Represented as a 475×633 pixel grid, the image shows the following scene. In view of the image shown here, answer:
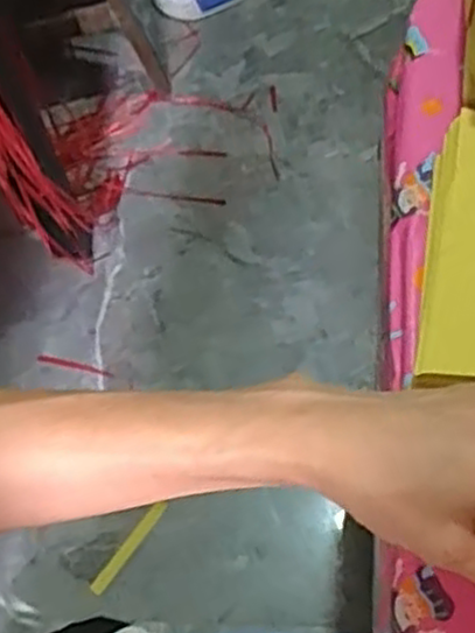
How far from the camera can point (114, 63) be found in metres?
1.517

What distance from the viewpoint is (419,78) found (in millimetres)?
549

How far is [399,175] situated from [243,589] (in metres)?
0.803

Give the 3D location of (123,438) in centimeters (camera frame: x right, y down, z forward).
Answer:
(-4.3, 4.8, 32.2)

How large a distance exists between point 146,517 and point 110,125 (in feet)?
2.153

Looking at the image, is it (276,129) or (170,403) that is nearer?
(170,403)

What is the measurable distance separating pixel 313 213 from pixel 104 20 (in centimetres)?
43.2

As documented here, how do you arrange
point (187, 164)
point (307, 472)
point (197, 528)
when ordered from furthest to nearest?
point (187, 164) > point (197, 528) > point (307, 472)

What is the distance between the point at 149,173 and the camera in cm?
142.9

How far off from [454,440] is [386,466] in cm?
2.8

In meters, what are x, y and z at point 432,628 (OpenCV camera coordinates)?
(0.098, 0.158, 0.391)

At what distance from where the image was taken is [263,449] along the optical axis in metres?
0.307

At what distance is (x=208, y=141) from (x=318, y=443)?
118.2 centimetres

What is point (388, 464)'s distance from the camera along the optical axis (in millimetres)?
302

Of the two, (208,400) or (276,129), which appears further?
(276,129)

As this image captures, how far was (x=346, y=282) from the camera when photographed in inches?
51.55

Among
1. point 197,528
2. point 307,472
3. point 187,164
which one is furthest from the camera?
point 187,164

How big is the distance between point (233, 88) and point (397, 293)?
1069 mm

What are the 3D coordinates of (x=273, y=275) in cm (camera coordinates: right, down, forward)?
(6.1, -6.0, 133.7)

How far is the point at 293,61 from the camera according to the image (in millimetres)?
1494

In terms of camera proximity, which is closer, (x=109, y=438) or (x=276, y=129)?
(x=109, y=438)

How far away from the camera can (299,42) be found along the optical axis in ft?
4.956

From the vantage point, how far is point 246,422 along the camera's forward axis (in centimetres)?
31.3
